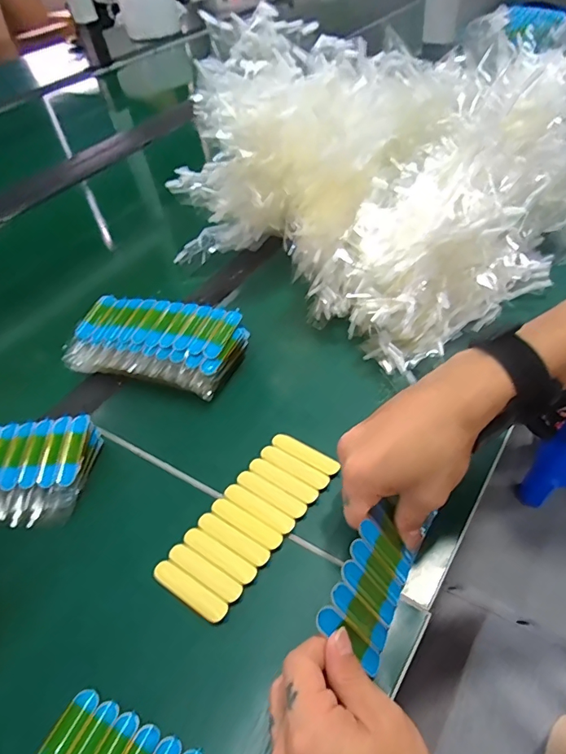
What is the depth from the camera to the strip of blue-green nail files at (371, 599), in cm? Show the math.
Edges: (388, 500), (371, 678)
Real size parallel to the image plane ≈ 11.3 cm
Apparent size = √((388 - 371)² + (678 - 500)²) = 179 px
Focal length ≈ 450 px
Distance = focal length · real size / apparent size = 450 · 11.3 / 179 = 28.4 cm
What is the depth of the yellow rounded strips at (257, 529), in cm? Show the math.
Edges: (305, 444), (181, 601)
Real size parallel to the image plane ≈ 15.5 cm
Apparent size = √((305 - 181)² + (601 - 444)²) = 200 px
Distance = focal length · real size / apparent size = 450 · 15.5 / 200 = 34.9 cm
